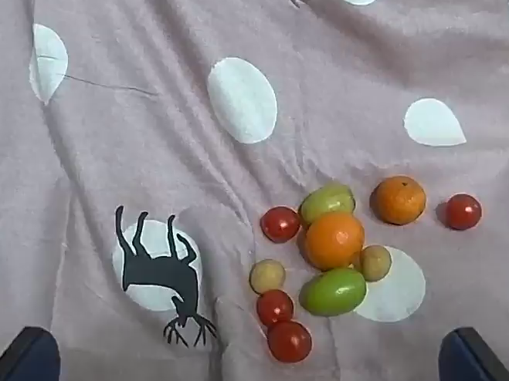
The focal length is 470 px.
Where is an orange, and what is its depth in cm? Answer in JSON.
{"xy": [332, 243], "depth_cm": 34.4}
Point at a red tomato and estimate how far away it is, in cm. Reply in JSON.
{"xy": [290, 341], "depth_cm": 30.3}
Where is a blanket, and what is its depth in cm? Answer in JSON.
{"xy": [195, 14], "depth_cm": 36.8}
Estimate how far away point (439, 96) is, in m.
0.45
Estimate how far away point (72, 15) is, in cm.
34.8
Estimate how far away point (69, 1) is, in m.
0.35
